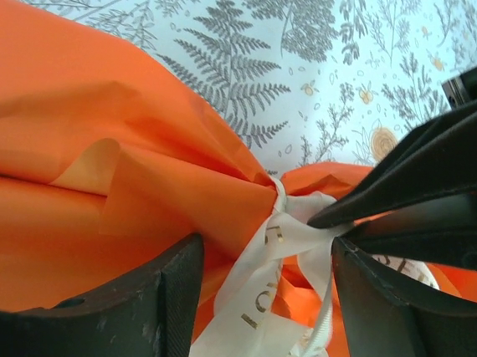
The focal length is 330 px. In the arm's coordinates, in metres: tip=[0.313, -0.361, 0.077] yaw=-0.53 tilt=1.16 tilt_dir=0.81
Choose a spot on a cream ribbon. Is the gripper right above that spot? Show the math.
Cream ribbon: at (268, 276)
Spot straight below the gripper: (266, 242)
Gap right in the image: about 0.001 m
Gap up in the image: about -0.015 m
Image right, in the arm's axes = (cos(yaw), sin(yaw)) = (cos(-0.53), sin(-0.53)) = (0.863, -0.506)
Image up, in the arm's axes = (-sin(yaw), cos(yaw)) = (0.506, 0.863)
Move = gap right * image right + gap up * image up = 0.001 * (0.863, -0.506) + (-0.015) * (0.506, 0.863) = (-0.007, -0.013) m
Goal = tip + move = (0.313, -0.361) + (-0.007, -0.013) = (0.306, -0.374) m
Distance to move = sqrt((-0.007)^2 + (-0.013)^2) = 0.015 m
Lined up (within 0.02 m)? 0.015 < 0.02, so yes
